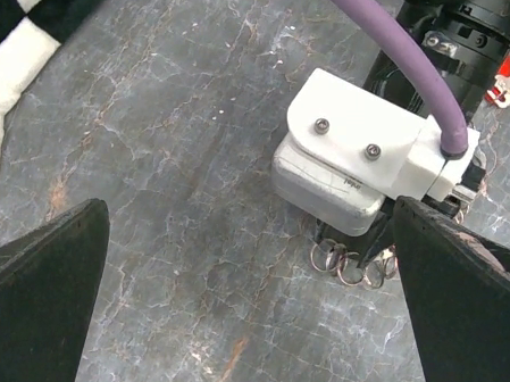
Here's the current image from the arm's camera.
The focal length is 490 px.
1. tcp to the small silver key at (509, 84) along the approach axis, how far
7.6 inches
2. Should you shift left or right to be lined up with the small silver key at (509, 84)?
right
